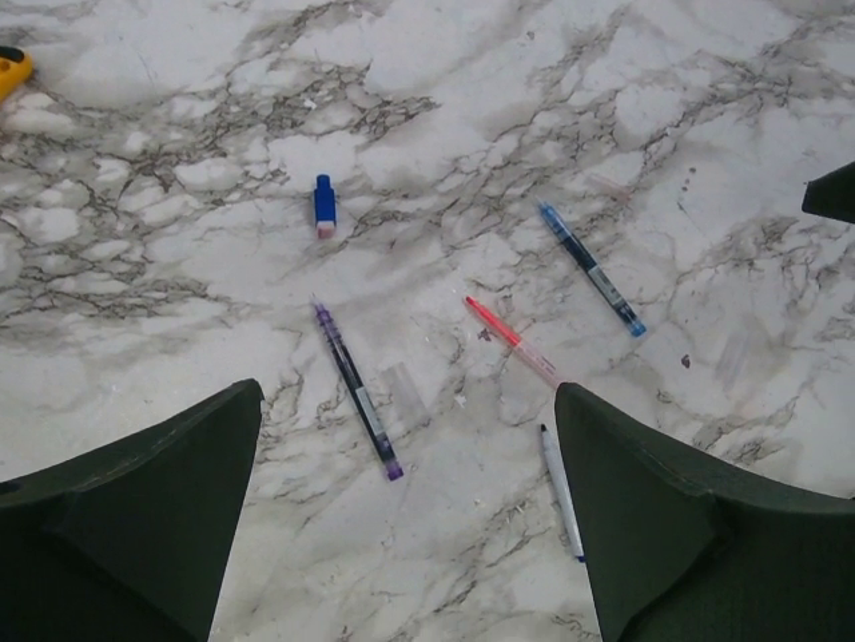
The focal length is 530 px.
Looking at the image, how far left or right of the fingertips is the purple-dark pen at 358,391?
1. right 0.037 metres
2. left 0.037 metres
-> 2
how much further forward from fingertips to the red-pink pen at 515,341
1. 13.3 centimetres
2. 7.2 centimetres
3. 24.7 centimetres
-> 1
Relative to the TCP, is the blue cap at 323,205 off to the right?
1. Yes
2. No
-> 2
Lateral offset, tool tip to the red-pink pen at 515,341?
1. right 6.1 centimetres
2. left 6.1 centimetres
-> 1
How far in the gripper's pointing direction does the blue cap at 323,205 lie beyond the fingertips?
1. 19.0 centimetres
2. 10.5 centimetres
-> 1
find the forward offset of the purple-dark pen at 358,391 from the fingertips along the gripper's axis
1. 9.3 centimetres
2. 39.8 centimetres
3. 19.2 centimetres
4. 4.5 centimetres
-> 1
